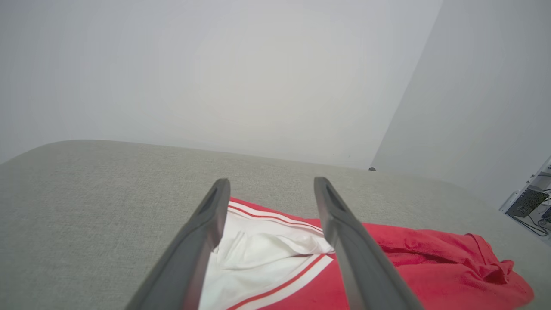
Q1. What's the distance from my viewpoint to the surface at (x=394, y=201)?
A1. about 15.5in

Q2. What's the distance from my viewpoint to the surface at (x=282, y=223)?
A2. about 10.5in

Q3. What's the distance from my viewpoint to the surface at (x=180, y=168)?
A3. about 15.0in

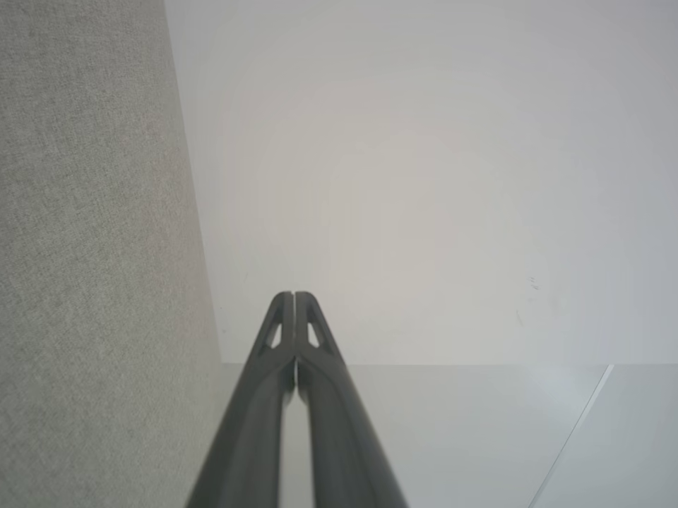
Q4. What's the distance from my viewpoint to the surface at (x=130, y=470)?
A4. about 9.5in

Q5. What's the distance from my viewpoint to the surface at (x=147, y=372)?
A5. about 10.4in

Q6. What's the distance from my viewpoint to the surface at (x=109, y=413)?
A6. about 8.5in

